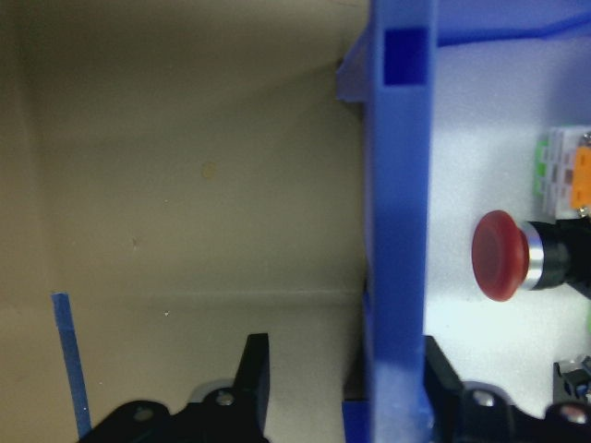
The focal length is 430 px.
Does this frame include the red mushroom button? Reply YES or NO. YES
